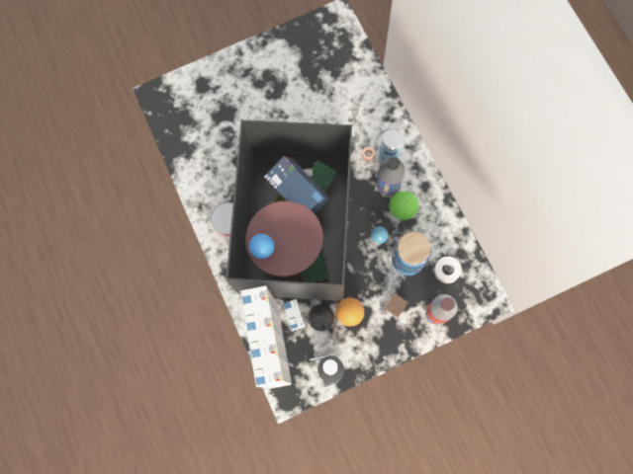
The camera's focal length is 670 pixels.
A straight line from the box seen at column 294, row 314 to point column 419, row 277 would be 1.1 ft long.
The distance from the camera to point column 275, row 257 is 5.1 ft.
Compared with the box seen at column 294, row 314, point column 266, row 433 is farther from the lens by 2.8 ft.
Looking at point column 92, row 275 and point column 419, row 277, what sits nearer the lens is point column 419, row 277.
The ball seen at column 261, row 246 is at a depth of 4.9 ft.
